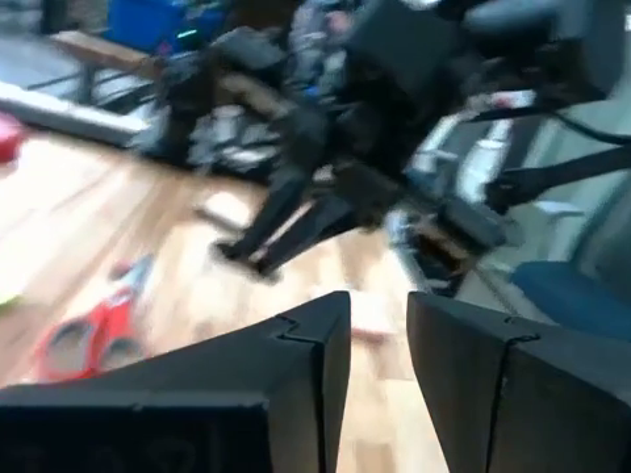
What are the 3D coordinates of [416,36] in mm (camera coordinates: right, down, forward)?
(44, -87, 182)

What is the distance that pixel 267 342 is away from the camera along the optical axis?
64 mm

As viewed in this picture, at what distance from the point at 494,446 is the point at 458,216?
0.162m

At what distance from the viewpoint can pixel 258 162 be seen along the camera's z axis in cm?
73.3

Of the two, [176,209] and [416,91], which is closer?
[416,91]

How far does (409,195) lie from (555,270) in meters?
1.795

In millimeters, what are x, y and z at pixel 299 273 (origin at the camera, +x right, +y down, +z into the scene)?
(-18, 44, 507)

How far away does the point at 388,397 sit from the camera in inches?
14.20

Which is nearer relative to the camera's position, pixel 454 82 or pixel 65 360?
pixel 454 82

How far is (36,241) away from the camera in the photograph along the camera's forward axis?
1.390 feet

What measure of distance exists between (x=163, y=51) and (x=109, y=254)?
1483 millimetres

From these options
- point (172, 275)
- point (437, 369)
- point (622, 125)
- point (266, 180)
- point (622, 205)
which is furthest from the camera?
point (622, 125)

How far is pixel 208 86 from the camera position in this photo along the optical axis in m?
0.666

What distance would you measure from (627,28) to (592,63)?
2.4cm

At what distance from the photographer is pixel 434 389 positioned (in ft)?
0.290

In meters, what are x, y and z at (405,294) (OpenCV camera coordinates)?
(0.116, 0.075, 0.537)

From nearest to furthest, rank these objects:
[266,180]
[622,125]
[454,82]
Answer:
1. [454,82]
2. [266,180]
3. [622,125]

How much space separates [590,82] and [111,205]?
50.4 centimetres

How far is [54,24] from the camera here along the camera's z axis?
4566 millimetres

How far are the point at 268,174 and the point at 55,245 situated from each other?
368mm

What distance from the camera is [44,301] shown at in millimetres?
355

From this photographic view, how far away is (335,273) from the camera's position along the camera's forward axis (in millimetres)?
532

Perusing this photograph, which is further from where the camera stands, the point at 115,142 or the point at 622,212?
the point at 622,212
